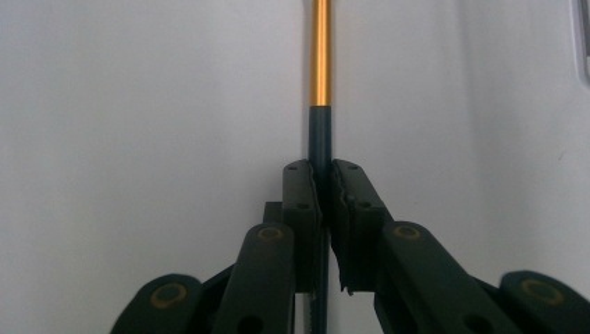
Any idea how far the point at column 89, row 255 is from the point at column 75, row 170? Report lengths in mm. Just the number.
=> 33
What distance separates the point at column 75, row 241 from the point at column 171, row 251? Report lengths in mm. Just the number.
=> 37
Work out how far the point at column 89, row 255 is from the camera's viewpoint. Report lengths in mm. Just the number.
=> 114
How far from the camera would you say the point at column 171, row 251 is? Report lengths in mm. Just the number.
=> 114
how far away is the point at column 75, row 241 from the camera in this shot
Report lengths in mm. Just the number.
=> 114
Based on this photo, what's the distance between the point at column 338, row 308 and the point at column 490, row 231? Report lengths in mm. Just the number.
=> 64
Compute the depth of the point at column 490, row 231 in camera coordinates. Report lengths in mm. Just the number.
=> 113
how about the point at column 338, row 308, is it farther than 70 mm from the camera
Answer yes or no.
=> yes
